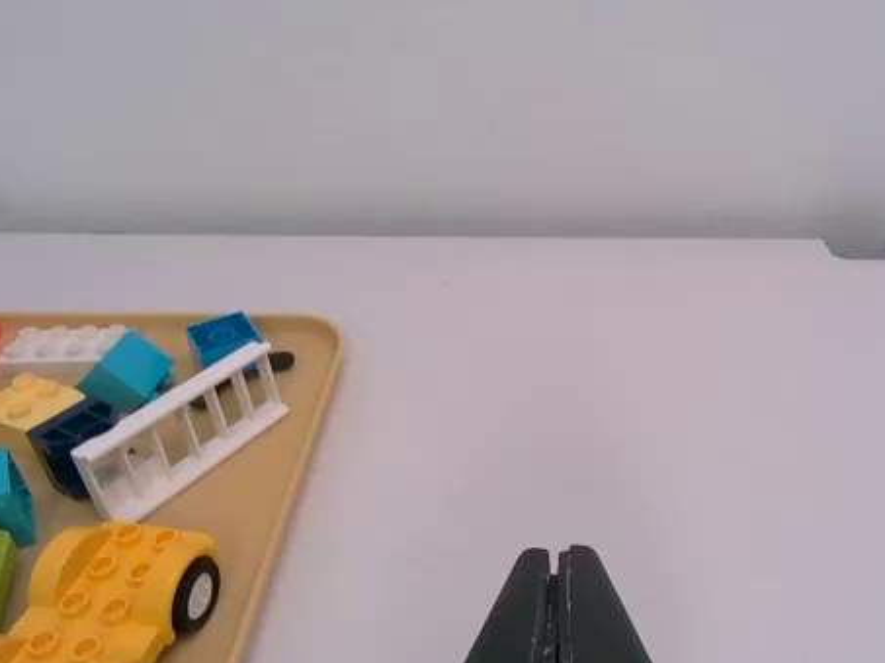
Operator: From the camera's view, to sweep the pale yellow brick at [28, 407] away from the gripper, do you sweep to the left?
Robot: yes
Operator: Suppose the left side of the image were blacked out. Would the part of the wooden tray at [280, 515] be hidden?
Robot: yes
